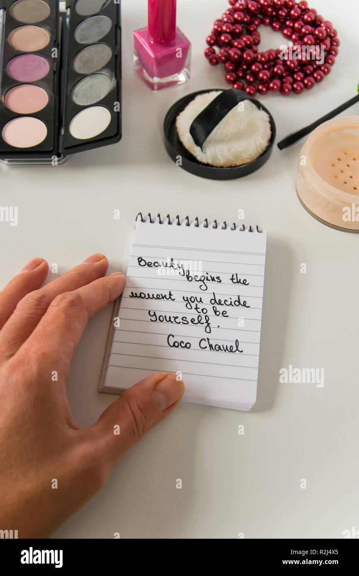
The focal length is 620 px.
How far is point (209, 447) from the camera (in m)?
0.318
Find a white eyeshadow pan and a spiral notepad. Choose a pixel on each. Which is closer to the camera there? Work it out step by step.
White eyeshadow pan: at (90, 122), depth ≈ 37.4 cm
Spiral notepad: at (190, 310), depth ≈ 33.9 cm
Comparison: 33.9 < 37.4
Closer to the camera: spiral notepad
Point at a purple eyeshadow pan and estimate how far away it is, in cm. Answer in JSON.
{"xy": [27, 68], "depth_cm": 39.3}
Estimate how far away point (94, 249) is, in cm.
36.3
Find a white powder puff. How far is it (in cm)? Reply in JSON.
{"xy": [227, 133], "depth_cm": 37.2}
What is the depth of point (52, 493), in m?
0.285
